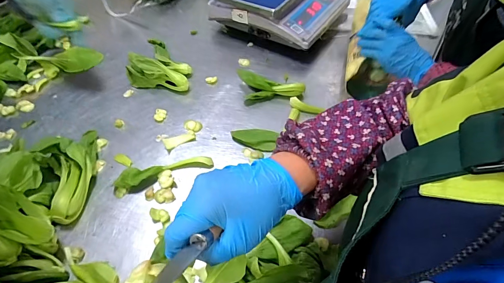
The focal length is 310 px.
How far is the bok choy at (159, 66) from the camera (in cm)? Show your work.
Endpoints: (126, 68), (191, 68)
Actual size ≈ 15.9 cm
Size in pixels = 191 - 126 = 65 px
Depth = focal length × actual size / size in pixels = 310 × 15.9 / 65 = 75.8 cm
